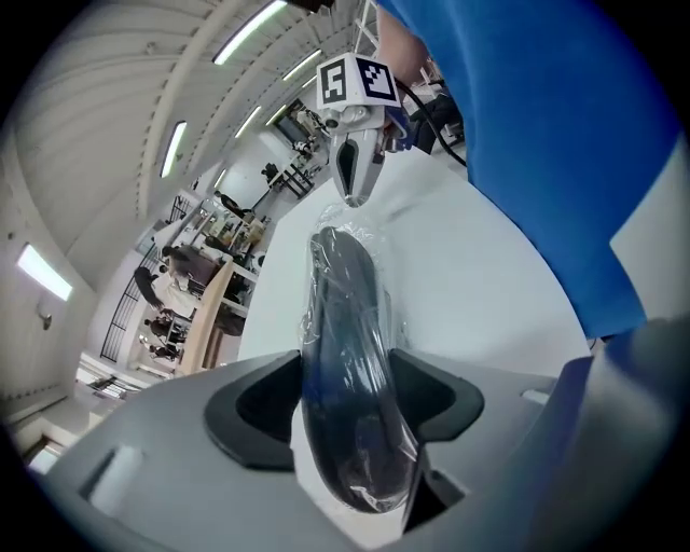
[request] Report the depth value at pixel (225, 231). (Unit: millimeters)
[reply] 3755 mm
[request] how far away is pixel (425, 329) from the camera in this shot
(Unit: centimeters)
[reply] 16.5 cm
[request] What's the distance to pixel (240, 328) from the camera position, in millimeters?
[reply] 2030 mm
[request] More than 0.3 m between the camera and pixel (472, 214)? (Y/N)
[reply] N
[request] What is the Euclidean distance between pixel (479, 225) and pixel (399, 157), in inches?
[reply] 12.6 in
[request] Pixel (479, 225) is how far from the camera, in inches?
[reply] 6.9 in
